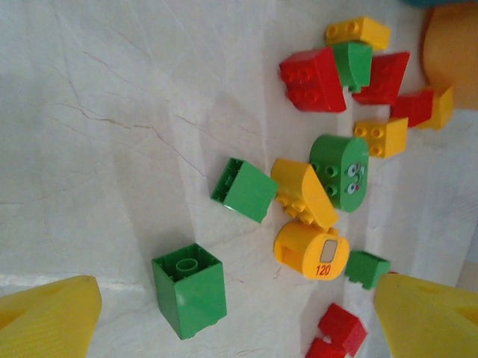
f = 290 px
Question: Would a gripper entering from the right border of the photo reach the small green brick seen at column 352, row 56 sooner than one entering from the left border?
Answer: Yes

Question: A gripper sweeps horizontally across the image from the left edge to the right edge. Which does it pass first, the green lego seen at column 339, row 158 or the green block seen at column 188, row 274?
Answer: The green block

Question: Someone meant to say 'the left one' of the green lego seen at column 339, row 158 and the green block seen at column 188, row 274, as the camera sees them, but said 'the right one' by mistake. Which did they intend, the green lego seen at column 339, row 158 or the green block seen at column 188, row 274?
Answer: The green block

